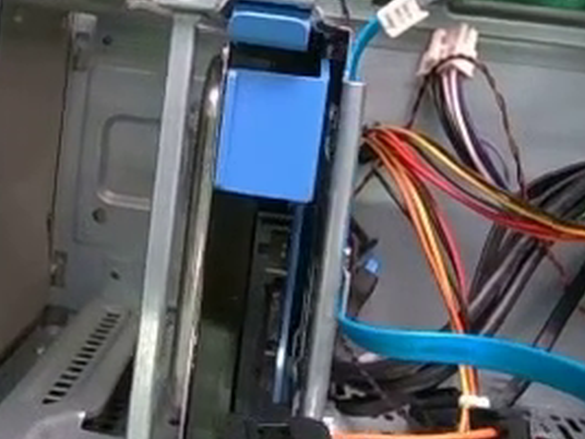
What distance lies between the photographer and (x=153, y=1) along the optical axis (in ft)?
0.591

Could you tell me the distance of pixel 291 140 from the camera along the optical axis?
0.598 feet

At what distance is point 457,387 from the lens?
11.12 inches

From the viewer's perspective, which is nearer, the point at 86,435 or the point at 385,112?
the point at 86,435

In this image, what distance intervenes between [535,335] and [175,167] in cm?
20.5

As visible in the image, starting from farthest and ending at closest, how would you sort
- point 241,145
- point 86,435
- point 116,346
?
point 116,346, point 86,435, point 241,145

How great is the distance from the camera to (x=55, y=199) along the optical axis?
0.340 m

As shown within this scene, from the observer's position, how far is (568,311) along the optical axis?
34.3 cm

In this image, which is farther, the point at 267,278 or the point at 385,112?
the point at 385,112

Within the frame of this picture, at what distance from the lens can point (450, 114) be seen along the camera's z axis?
0.308 metres

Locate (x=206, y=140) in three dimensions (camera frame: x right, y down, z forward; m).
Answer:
(-0.019, -0.017, 0.190)

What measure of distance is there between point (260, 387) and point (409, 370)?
0.319 feet

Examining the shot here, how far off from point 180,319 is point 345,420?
0.105 metres

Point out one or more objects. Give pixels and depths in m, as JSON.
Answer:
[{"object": "disk", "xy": [234, 289], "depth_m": 0.193}]

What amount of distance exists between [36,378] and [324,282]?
0.351 feet

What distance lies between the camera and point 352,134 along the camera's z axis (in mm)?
193

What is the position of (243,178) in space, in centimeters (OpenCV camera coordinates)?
(-1.1, -0.9, 18.4)

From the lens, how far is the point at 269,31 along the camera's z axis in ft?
0.568
